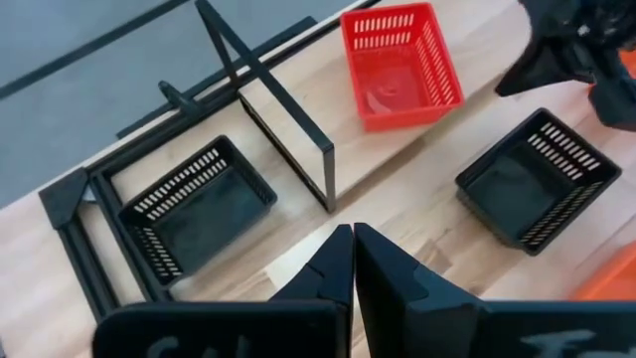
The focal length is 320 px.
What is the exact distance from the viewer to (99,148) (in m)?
1.404

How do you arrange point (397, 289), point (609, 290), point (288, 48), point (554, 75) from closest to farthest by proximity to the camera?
point (397, 289), point (554, 75), point (609, 290), point (288, 48)

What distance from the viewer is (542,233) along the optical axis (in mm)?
357

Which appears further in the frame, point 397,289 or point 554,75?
point 554,75

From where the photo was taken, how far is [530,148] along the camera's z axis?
431 millimetres

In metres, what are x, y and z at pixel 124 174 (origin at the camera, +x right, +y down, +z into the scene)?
(-0.269, -0.011, 0.438)

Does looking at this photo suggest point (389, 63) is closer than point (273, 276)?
No

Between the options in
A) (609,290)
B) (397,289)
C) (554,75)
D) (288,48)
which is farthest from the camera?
(288,48)

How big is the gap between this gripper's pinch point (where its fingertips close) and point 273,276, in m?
0.300

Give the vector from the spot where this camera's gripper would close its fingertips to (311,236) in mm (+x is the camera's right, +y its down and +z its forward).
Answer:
(-22, 48, 293)

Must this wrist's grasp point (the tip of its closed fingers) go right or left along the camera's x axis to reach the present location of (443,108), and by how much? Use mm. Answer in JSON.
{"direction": "right", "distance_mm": 122}

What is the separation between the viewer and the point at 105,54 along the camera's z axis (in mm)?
1615

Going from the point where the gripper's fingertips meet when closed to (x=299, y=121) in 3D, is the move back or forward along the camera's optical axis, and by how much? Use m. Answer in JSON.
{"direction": "forward", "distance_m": 0.143}

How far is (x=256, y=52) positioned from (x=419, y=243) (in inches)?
26.22

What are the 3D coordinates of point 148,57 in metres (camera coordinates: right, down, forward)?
(-0.860, -0.624, 1.591)

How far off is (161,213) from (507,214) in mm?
437

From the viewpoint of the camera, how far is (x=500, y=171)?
0.423 m

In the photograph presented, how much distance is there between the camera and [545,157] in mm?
423

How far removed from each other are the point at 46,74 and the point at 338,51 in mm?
1833

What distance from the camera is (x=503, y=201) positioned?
0.408 metres

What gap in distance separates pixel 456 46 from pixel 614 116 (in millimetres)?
250

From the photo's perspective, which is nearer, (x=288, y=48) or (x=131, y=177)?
(x=131, y=177)

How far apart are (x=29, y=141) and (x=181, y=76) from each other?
735mm

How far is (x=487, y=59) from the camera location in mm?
432

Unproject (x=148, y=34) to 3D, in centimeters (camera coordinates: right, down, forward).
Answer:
(-89.2, -76.5, 164.8)

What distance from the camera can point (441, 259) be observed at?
1.269ft

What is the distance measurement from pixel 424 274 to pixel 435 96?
367 millimetres
